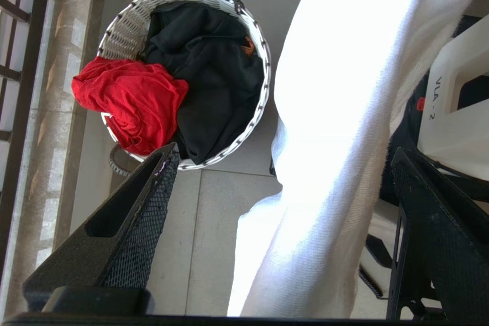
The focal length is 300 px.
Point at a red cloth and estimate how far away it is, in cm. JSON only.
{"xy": [128, 99], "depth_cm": 57.7}
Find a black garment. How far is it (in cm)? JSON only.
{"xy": [215, 81], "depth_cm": 63.1}
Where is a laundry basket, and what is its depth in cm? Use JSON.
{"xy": [260, 91], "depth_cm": 62.4}
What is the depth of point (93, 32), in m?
0.721
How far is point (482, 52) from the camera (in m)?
0.340
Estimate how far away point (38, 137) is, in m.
0.693
